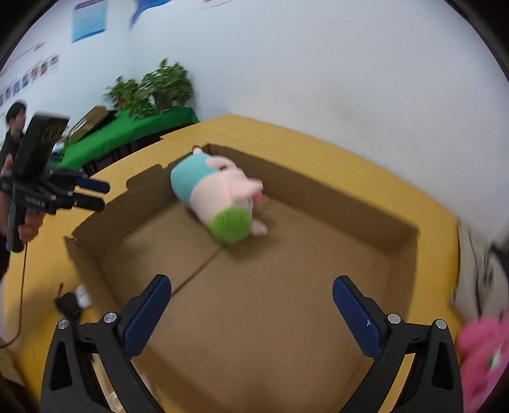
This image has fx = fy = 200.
**Compute the norm of the vector from the plush toy at column 209, row 184 to the box at column 251, row 333.**
20.3 centimeters.

**Quick question, how long is the plush toy at column 209, row 184?**
18.0 centimeters.

